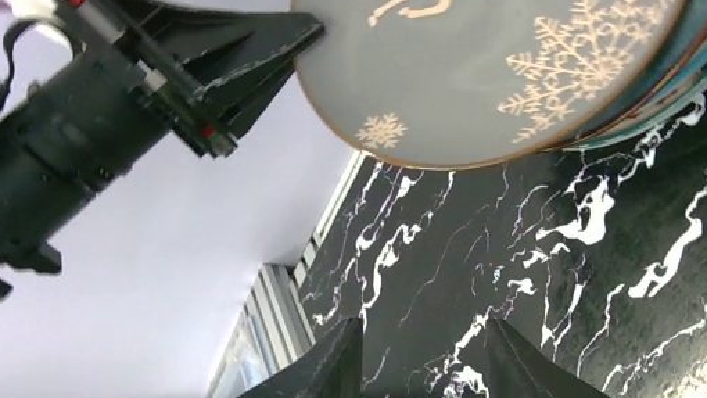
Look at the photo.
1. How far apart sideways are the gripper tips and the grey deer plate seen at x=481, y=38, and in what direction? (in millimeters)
28 millimeters right
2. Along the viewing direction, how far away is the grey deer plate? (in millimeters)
268 millimeters
